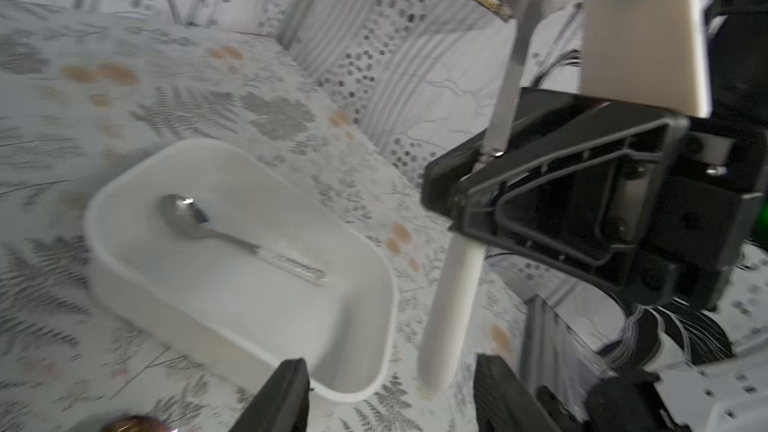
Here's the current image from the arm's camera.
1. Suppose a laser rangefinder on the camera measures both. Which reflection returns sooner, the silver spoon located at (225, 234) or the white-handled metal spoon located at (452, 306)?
the white-handled metal spoon
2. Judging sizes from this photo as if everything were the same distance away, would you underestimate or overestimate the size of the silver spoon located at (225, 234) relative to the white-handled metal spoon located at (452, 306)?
underestimate
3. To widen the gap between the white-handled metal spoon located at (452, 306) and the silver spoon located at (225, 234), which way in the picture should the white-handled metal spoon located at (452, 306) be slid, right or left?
right
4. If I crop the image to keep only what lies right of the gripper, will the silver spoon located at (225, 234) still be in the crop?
no
